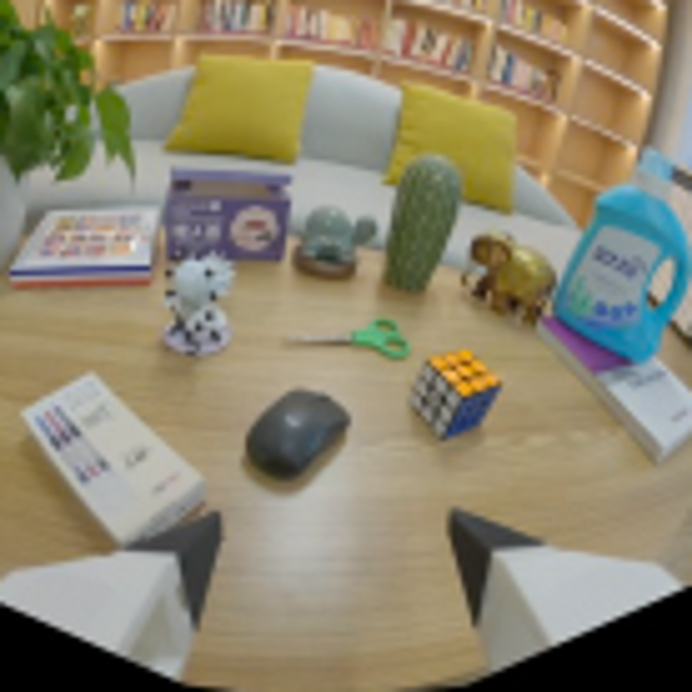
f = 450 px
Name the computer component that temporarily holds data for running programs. RAM (random-access memory).
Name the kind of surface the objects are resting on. A light wooden tabletop.
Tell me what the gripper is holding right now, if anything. The gripper isn't holding anything; its jaws are open and empty.
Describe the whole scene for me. An assortment of household items and ornaments, including a puzzle cube, a computer mouse, green-handled scissors and a blue bottle, is spread over a table. Behind it are a pale sofa with two yellow cushions and shelves filled with books. A leafy plant stands at the left.
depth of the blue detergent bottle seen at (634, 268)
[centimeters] 45.7cm.
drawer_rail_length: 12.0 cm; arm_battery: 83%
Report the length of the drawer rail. The drawer rail is 12.0 cm long.
